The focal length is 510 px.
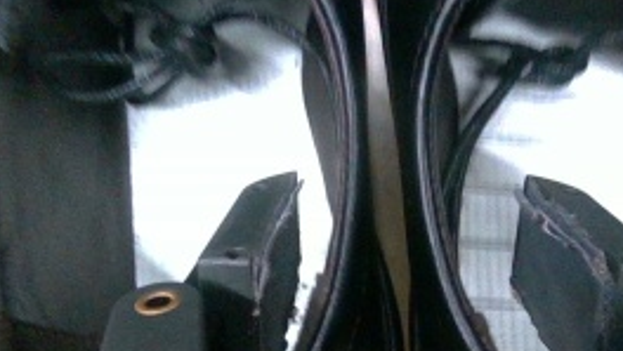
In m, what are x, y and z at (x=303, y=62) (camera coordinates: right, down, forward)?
(-0.002, -0.041, 0.188)

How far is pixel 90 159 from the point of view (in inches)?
6.61

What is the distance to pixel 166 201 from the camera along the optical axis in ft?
0.608

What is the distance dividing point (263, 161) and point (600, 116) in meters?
0.118

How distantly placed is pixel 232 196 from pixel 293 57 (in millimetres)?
56

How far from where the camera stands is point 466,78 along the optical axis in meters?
0.173

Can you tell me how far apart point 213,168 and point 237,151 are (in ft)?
0.033

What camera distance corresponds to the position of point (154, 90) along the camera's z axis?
0.636ft

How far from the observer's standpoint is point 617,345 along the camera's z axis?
6.7cm

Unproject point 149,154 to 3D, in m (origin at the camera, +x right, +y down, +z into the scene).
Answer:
(-0.057, -0.007, 0.191)

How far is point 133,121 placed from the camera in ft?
0.638

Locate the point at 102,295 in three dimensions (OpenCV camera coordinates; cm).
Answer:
(-6.0, 3.5, 15.2)

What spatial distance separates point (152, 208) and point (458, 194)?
10.6 cm

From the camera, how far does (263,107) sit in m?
0.188

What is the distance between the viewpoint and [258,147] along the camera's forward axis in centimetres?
18.5

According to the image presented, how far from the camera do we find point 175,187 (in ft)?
0.611

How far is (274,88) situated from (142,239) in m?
0.070
